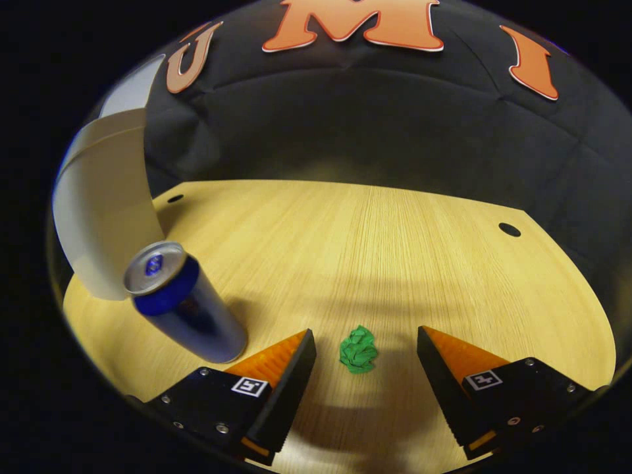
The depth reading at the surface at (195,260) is 12.7 cm.
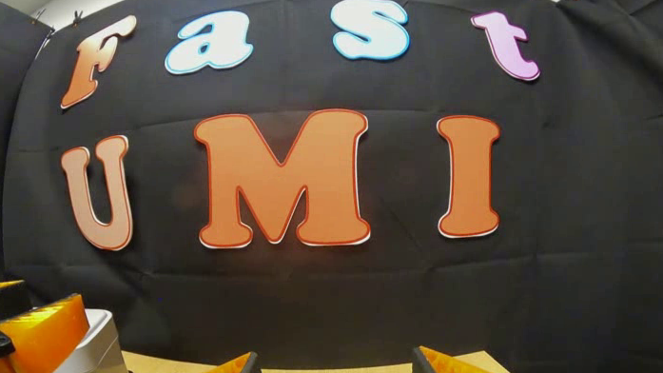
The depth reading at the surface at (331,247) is 62.9 cm.
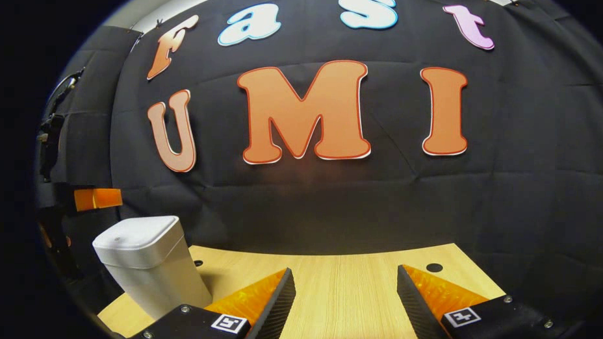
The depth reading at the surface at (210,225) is 72.5 cm.
